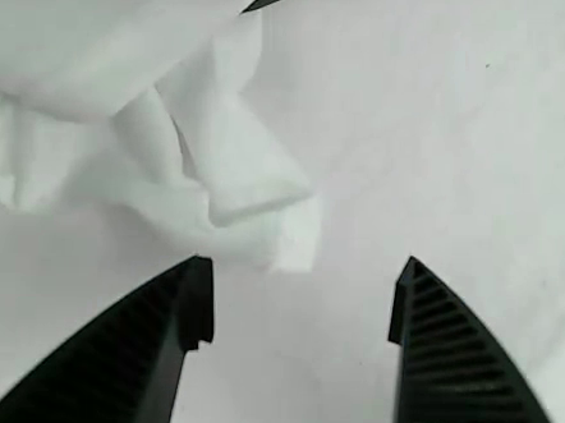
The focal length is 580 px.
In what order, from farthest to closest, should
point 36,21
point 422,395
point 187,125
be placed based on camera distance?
point 187,125
point 36,21
point 422,395

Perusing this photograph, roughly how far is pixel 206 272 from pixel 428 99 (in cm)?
8.6

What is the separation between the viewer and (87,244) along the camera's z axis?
0.618ft

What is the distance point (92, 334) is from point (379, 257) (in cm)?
10.3

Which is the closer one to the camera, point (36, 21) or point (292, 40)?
point (36, 21)

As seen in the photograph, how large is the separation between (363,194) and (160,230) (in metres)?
0.063

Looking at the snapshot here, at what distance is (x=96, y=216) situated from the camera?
186 mm

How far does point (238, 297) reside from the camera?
188 mm

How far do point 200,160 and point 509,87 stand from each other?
90 mm

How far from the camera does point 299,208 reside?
0.577ft

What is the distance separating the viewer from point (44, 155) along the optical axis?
0.531ft

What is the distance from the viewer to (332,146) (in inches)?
6.92

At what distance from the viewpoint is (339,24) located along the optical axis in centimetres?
16.8

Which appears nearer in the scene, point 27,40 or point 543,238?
point 27,40

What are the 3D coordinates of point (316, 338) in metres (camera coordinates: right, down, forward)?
(0.011, 0.041, 0.189)

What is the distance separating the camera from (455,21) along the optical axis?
0.544ft

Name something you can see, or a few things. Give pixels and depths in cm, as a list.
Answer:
- white shirt [87, 54]: 14.2 cm

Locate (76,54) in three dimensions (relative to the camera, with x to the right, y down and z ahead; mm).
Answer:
(-52, -40, 142)
